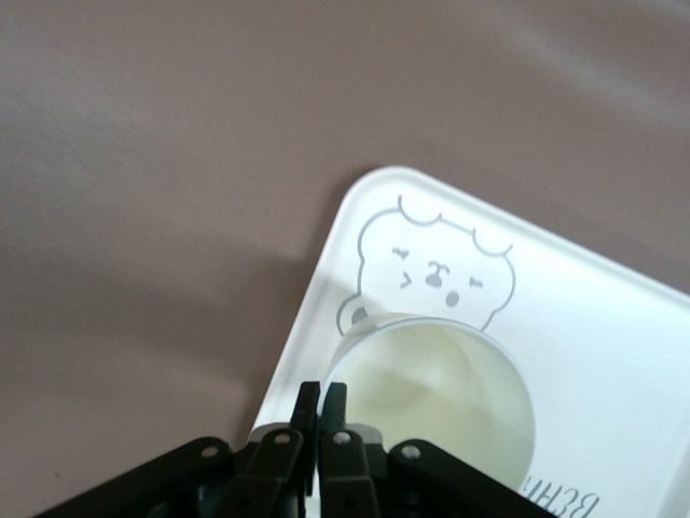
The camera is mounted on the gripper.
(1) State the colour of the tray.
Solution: The tray is white.
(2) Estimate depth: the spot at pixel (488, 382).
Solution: Approx. 17.1cm
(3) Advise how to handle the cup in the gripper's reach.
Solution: Grip the rim gently, keep upright
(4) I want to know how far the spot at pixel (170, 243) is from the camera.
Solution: Approx. 22.2cm
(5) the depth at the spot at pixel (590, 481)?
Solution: Approx. 28.2cm
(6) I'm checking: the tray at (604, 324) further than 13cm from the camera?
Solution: Yes
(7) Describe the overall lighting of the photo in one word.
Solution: Dim
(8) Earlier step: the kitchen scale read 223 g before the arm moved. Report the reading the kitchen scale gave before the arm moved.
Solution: 223 g
